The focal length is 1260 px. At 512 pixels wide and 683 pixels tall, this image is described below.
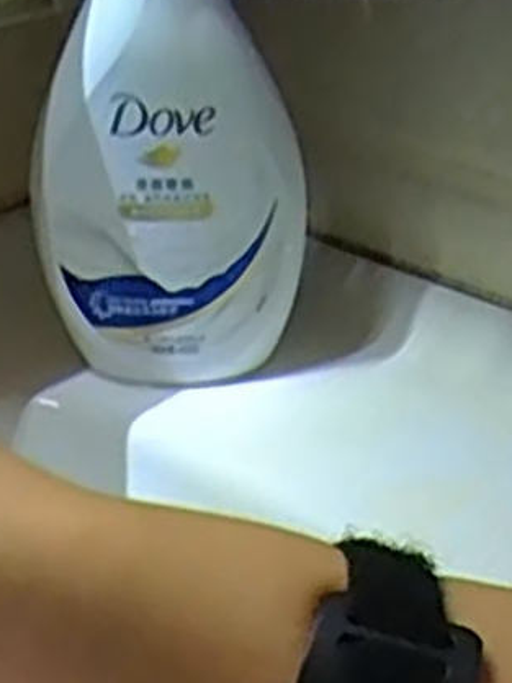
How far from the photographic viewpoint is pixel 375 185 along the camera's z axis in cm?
62.9

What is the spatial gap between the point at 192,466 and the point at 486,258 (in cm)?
17.6

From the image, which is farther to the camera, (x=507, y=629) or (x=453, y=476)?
(x=453, y=476)

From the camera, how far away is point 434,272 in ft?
2.037

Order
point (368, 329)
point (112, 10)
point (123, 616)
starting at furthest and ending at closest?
point (368, 329) > point (112, 10) > point (123, 616)

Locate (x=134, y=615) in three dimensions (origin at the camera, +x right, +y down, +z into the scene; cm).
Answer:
(-2.5, 5.6, 25.6)

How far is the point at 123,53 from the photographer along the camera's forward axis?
50.5 centimetres

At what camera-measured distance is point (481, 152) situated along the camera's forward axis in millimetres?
582

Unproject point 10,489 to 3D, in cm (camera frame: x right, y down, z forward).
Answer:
(-5.1, 3.1, 26.5)

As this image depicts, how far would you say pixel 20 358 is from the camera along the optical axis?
24.81 inches

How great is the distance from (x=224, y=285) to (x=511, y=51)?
15.9 cm

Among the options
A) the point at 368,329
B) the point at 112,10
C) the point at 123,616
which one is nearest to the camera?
the point at 123,616

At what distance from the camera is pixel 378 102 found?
61.0 cm

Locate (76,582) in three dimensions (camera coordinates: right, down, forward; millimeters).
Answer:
(-37, 49, 256)

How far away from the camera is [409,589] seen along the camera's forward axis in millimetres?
269

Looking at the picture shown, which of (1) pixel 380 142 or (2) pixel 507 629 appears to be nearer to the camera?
(2) pixel 507 629

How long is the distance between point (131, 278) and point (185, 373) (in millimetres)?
48

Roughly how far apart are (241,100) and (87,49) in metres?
0.062

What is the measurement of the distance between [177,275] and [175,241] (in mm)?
15

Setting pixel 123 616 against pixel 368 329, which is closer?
pixel 123 616

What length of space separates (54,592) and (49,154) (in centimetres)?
30.6

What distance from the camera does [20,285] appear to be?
64.3 centimetres

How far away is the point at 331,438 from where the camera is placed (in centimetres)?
53.3
